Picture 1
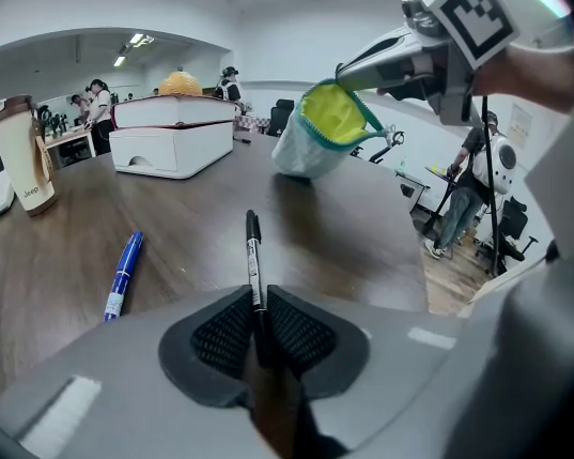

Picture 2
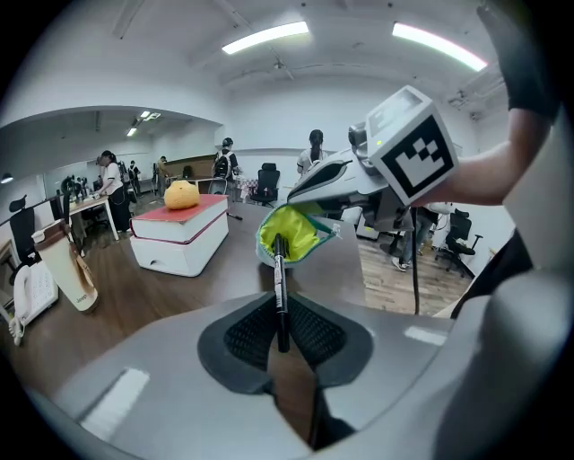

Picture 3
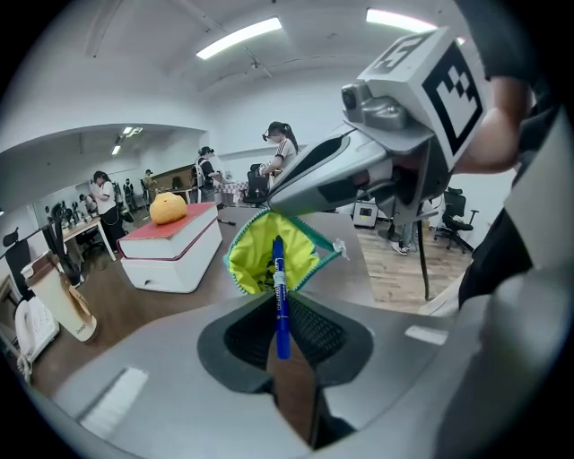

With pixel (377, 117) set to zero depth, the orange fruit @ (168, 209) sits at 20.3 cm.
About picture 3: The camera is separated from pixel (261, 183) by 296.7 cm.
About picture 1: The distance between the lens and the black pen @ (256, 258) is 13.3 cm.
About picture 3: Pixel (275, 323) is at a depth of 10.2 cm.
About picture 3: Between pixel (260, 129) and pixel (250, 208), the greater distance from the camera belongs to pixel (260, 129).
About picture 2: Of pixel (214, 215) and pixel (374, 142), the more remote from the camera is pixel (214, 215).
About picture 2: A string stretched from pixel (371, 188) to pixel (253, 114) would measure 365.8 cm.
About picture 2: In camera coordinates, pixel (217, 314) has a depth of 6.7 cm.
